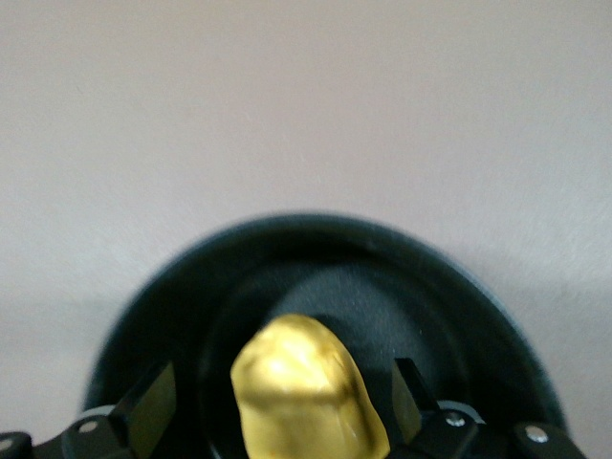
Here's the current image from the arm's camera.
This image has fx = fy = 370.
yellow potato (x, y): column 307, row 388
